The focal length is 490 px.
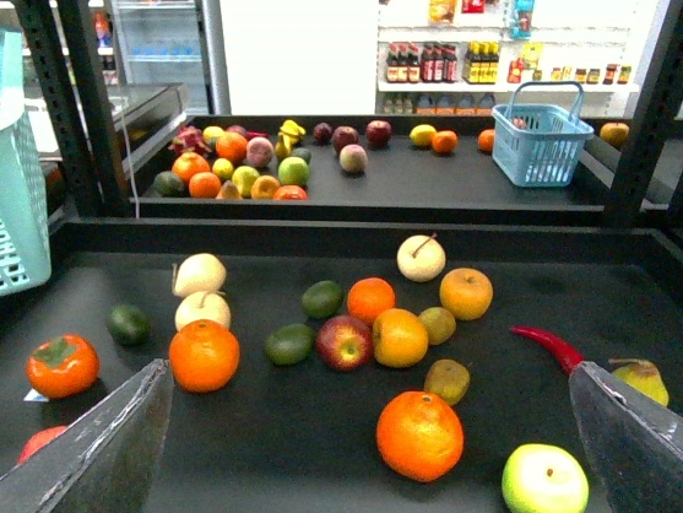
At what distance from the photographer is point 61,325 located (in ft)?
2.639

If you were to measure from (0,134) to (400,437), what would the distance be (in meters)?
0.470

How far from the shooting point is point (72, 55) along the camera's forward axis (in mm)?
1098

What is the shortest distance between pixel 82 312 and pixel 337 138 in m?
1.242

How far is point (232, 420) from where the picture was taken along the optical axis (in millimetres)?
640

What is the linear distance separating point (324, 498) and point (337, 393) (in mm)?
159

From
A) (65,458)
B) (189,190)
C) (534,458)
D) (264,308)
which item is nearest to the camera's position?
(65,458)

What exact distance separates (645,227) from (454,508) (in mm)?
797

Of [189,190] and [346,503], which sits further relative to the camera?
[189,190]

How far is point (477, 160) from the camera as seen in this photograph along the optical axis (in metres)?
1.725

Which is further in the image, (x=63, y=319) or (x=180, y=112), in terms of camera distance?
(x=180, y=112)

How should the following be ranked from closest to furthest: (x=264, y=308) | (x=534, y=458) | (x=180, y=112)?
(x=534, y=458) → (x=264, y=308) → (x=180, y=112)

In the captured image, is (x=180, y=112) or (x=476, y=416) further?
(x=180, y=112)

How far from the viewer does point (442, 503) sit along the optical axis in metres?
0.532

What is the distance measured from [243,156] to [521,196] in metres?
0.993

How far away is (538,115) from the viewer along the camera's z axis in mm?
1674

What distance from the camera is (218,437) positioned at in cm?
61.7

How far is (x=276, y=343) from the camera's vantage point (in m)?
0.716

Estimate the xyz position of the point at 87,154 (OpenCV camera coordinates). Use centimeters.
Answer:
(-63.4, -25.6, 120.1)

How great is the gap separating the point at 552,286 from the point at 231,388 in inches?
23.89

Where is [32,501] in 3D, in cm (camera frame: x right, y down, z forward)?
(-4.0, 3.2, 6.1)

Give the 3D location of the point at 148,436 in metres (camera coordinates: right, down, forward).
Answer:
(-0.035, 0.033, 0.087)

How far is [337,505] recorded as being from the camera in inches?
21.14
